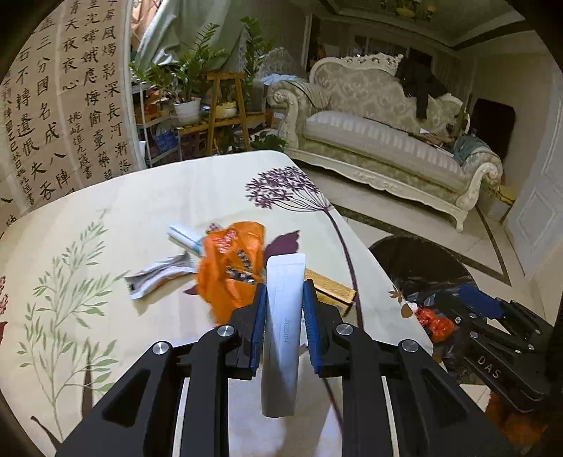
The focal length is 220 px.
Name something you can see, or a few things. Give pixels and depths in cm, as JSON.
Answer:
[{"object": "orange plastic bag", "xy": [230, 267], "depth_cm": 15.5}, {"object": "crumpled white wrapper", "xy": [157, 274], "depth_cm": 17.2}, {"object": "white-blue wrapper", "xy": [184, 235], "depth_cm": 21.1}, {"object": "floral tablecloth", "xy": [140, 197], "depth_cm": 27.1}, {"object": "flat white packet", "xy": [283, 326], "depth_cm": 10.4}]

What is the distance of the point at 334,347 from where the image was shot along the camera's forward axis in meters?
0.071

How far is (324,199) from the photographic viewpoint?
292 millimetres

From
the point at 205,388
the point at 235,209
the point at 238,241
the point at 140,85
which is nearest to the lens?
the point at 205,388

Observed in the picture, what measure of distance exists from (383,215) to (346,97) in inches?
46.95

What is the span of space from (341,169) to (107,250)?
155.1 cm

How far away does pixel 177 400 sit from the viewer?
0.168 feet

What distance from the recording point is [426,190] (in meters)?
1.307

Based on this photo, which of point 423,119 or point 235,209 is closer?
point 235,209

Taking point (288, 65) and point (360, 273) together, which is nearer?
point (360, 273)

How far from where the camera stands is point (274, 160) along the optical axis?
36.9 centimetres

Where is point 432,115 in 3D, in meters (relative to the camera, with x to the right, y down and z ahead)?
(1.357, -1.099, 1.391)

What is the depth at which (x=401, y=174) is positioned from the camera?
1332mm

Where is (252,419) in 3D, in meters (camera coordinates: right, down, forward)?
(-0.021, 0.124, 0.105)

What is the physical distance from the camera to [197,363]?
0.057 m

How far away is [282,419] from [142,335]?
0.417ft

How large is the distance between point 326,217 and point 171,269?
0.185 metres

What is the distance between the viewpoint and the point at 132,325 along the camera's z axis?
0.460 feet
